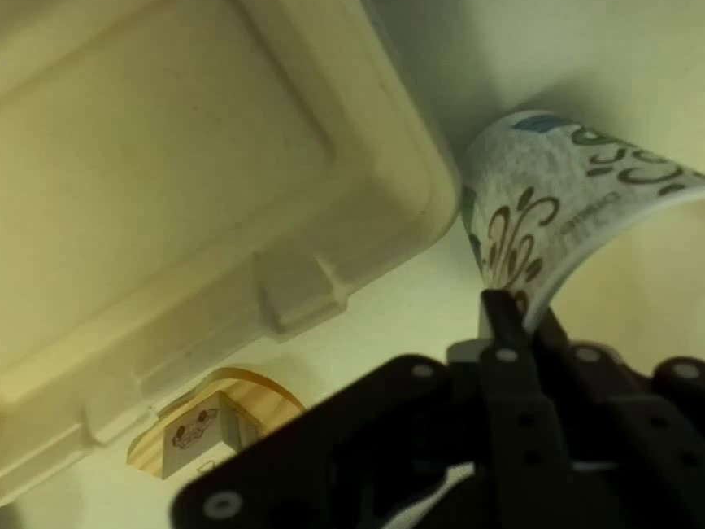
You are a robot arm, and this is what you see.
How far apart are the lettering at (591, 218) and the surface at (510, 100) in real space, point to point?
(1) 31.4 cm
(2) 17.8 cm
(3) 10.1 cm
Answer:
(3) 10.1 cm
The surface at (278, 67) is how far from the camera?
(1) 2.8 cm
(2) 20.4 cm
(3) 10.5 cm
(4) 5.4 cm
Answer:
(2) 20.4 cm
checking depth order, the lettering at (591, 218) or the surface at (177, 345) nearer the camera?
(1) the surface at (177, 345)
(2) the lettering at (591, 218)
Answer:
(2) the lettering at (591, 218)
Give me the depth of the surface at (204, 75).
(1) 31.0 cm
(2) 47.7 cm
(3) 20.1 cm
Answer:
(3) 20.1 cm
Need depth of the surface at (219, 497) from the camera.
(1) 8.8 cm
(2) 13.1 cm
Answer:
(1) 8.8 cm
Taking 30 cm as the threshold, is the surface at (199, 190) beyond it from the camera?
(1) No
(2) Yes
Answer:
(1) No
